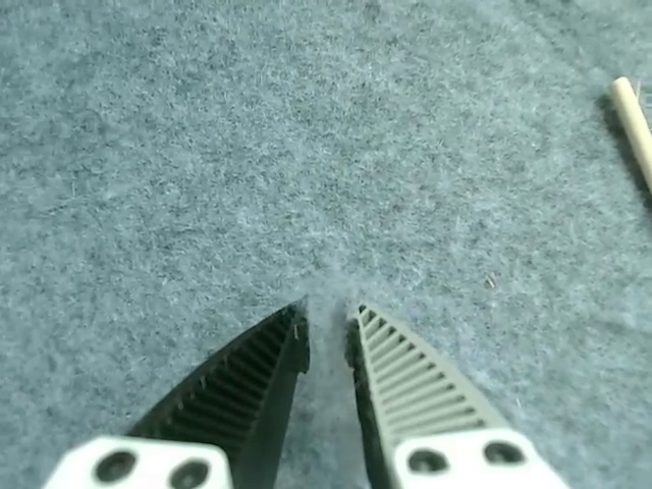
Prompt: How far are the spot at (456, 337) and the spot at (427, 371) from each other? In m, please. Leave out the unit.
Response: 0.057

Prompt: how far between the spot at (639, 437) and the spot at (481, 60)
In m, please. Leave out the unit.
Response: 0.132

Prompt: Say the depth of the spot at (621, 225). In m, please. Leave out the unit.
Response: 0.149

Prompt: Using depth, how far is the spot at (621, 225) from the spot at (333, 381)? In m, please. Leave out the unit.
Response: 0.106

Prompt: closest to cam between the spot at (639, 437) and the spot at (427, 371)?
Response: spot at (427, 371)

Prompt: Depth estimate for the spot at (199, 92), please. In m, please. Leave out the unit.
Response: 0.159

